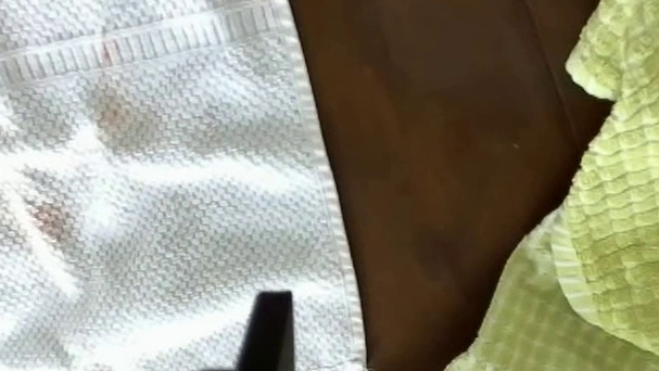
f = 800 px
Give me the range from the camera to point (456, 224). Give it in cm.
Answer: ~40.2 cm
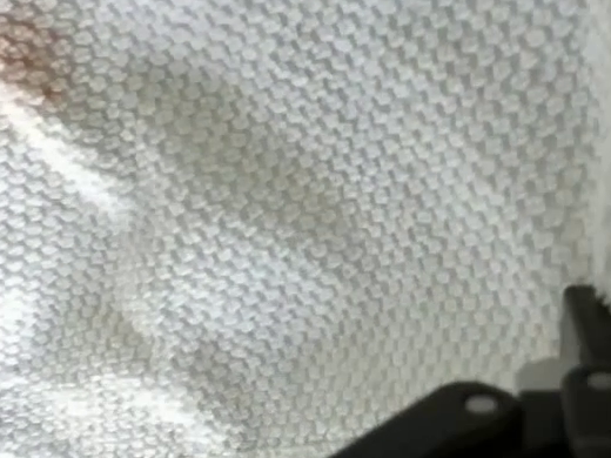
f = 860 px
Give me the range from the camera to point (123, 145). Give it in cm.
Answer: ~22.5 cm
